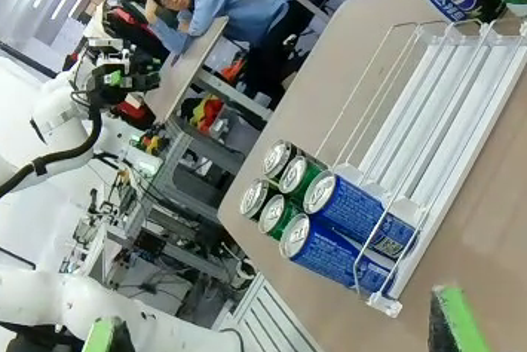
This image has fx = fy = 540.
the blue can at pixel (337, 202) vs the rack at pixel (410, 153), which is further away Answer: the rack
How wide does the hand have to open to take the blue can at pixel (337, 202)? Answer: approx. 5.0 cm
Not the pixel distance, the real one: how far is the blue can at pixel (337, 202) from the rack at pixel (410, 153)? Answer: approx. 19.7 cm
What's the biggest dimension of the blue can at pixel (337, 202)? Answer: approx. 13.5 cm
